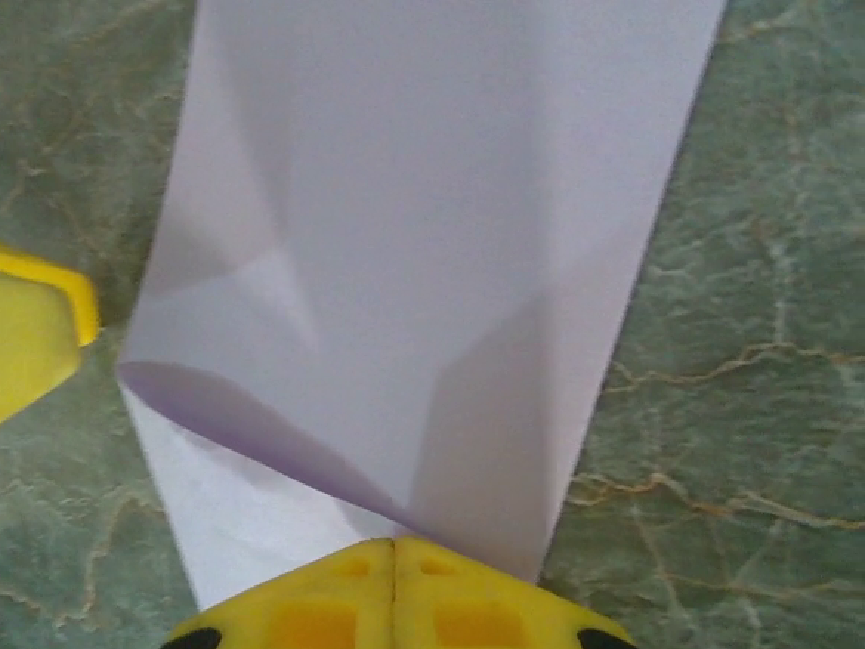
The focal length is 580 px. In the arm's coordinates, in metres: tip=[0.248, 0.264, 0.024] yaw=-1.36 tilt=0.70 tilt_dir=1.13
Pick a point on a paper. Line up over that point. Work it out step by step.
Paper: at (416, 185)
Where the gripper would land: (419, 554)
Gap right in the picture ~ 0.001 m
Gap up in the picture ~ 0.061 m
Picture right, in the arm's axes = (cos(yaw), sin(yaw)) = (cos(-1.36), sin(-1.36)) = (0.209, -0.978)
Picture up, in the arm's axes = (-sin(yaw), cos(yaw)) = (0.978, 0.209)
Move = gap right * picture right + gap up * picture up = 0.001 * (0.209, -0.978) + 0.061 * (0.978, 0.209) = (0.060, 0.012) m
Target = tip + move = (0.248, 0.264) + (0.060, 0.012) = (0.308, 0.276) m
Distance to move = sqrt(0.060**2 + 0.012**2) = 0.061 m
Lined up to begin with (within 0.02 m)? 0.061 >= 0.02, so no
